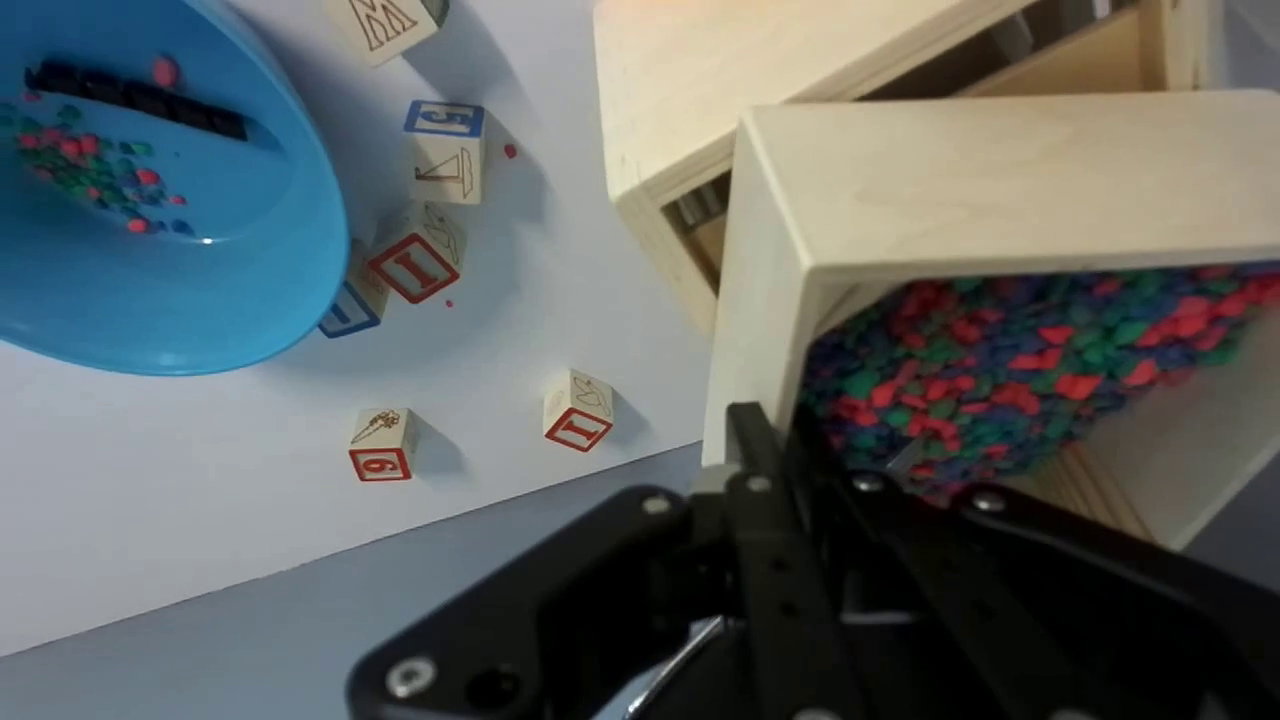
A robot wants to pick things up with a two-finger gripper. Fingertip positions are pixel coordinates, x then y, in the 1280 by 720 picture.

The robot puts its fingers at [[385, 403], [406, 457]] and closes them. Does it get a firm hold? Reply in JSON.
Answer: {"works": true}

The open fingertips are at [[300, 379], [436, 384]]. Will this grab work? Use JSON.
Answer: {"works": false, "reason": "misses"}

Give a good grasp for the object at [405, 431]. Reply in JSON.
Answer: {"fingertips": [[342, 434], [433, 430]]}

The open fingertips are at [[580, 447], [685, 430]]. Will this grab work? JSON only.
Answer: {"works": false, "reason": "misses"}

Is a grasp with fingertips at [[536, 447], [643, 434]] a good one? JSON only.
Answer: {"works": false, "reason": "misses"}

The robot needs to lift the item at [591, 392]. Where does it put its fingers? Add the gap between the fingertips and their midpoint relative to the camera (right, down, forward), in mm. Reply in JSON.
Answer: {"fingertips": [[524, 414], [636, 399]], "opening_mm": 67, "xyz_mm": [-37, 26, 434]}

